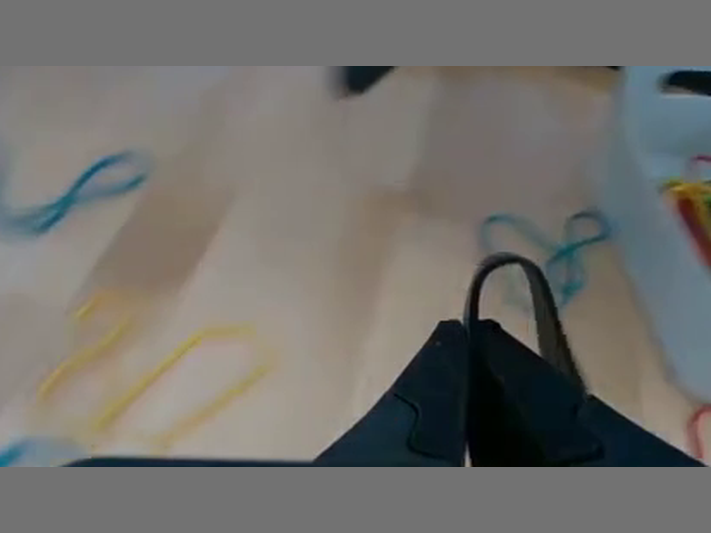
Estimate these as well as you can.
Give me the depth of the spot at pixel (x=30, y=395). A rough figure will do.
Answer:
Approximately 248 millimeters
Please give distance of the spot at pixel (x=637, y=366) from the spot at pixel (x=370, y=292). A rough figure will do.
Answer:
Approximately 145 millimeters
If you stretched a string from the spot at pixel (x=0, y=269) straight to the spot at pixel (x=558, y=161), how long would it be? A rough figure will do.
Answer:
Approximately 324 millimeters
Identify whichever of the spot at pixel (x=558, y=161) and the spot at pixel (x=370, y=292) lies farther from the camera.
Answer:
The spot at pixel (x=558, y=161)
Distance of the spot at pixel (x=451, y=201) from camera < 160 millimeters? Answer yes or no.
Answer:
No
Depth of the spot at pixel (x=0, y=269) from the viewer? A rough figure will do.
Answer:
Approximately 280 millimeters
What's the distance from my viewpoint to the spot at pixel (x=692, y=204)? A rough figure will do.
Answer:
Approximately 312 millimeters
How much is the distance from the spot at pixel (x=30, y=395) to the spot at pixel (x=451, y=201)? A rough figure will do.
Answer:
Approximately 233 millimeters
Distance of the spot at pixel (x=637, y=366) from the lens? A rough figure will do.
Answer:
Approximately 282 millimeters
